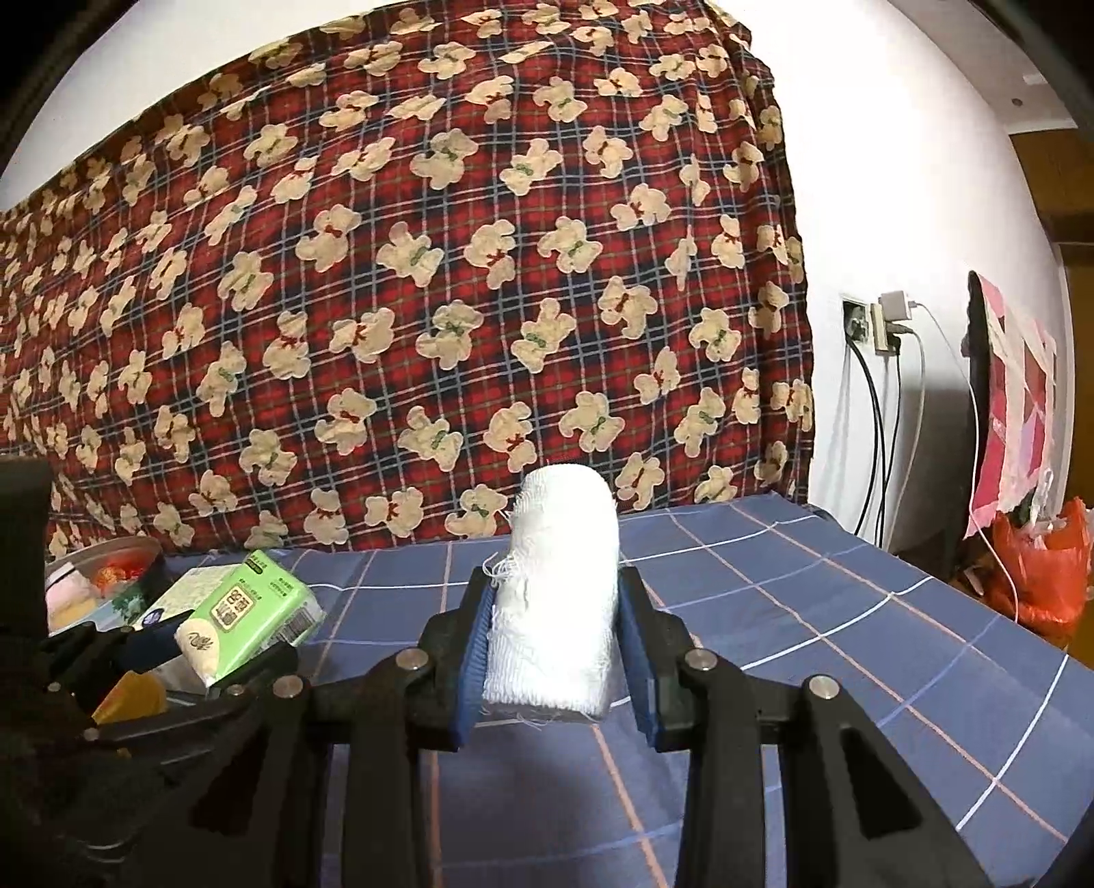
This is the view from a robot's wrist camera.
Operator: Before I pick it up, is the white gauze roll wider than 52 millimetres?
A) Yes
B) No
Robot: B
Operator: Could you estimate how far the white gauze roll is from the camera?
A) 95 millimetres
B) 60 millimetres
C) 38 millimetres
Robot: A
